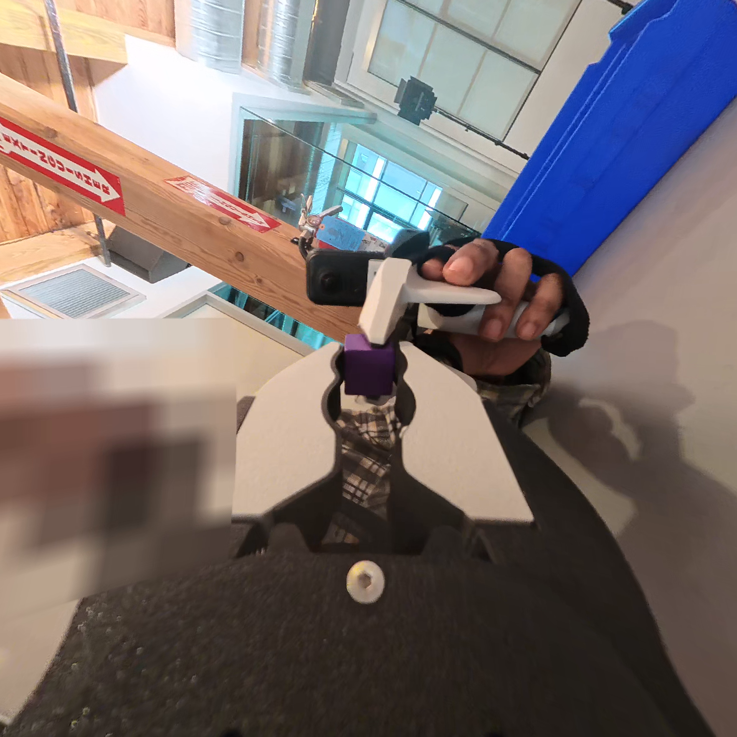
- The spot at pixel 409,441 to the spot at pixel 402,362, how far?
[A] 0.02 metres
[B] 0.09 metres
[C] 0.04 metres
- C
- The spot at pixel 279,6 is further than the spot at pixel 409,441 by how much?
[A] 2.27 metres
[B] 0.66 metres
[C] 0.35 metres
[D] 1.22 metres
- A
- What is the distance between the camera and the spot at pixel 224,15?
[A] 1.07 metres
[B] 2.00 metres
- B
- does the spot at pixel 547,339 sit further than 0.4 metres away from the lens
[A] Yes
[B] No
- B
